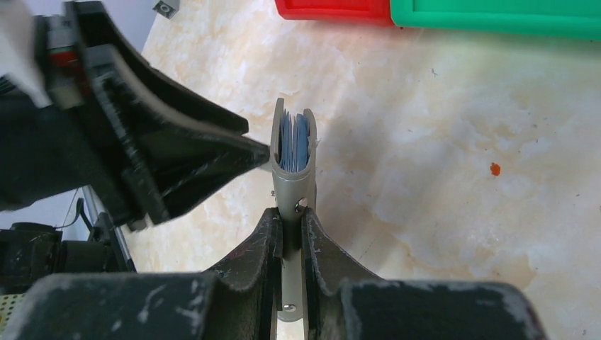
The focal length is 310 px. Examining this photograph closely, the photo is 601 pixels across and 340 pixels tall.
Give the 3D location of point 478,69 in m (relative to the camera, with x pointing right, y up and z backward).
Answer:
(0.106, 0.061, -0.181)

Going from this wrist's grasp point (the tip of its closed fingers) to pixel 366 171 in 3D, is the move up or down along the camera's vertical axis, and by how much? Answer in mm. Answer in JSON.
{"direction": "up", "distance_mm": 21}

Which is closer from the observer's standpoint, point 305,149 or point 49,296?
point 49,296

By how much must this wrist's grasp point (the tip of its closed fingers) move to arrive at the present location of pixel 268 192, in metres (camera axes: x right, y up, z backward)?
(-0.026, 0.002, -0.130)

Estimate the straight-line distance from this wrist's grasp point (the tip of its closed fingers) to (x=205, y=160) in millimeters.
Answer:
67

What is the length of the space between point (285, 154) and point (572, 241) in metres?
0.137

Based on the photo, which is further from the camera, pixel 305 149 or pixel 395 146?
pixel 395 146

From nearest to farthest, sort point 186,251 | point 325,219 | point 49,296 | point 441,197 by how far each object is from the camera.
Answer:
point 49,296, point 441,197, point 325,219, point 186,251

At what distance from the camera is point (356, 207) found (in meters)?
0.216

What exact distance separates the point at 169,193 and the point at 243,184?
0.132 meters

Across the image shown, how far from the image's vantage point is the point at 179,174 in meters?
0.176

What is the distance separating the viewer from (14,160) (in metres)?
0.132

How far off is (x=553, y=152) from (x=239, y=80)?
0.961ft

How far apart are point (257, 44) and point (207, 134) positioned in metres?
0.208

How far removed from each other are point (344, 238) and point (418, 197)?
0.194ft

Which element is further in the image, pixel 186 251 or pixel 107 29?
pixel 186 251

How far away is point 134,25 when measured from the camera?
601 millimetres

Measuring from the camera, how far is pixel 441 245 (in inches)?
6.89

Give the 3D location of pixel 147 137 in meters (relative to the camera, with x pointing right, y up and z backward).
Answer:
(-0.072, 0.016, -0.144)

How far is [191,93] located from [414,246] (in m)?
0.171

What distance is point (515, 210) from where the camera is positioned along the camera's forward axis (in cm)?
15.5

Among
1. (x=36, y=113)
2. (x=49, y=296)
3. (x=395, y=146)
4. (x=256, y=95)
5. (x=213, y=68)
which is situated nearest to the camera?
(x=49, y=296)

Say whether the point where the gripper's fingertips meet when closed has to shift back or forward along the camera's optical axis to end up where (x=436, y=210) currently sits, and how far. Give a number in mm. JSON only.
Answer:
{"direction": "forward", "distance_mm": 32}

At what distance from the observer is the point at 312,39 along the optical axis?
0.281 m

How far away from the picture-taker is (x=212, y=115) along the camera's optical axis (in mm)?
214

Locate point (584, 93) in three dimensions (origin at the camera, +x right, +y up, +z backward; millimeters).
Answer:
(137, 38, -146)

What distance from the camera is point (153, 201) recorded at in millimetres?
164
